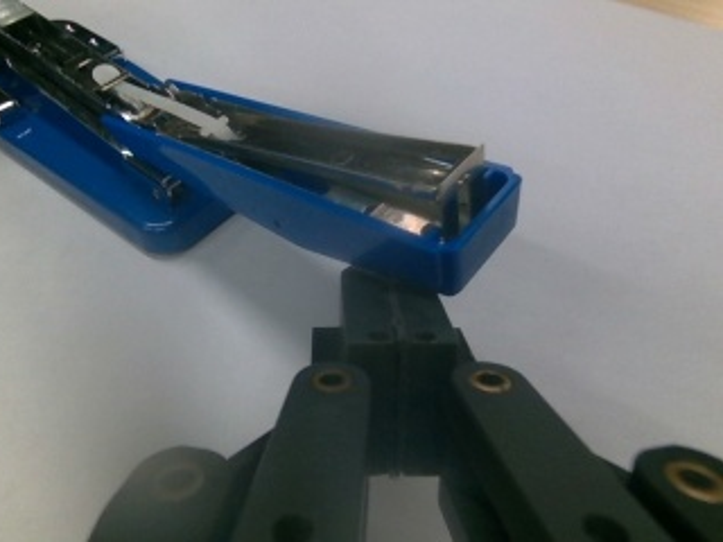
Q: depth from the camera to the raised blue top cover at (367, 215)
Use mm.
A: approximately 80mm
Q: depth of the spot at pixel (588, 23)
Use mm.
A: approximately 226mm
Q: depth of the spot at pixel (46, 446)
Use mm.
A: approximately 110mm
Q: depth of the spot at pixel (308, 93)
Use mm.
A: approximately 192mm
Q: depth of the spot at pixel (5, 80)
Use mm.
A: approximately 165mm
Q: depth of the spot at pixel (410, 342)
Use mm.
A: approximately 74mm
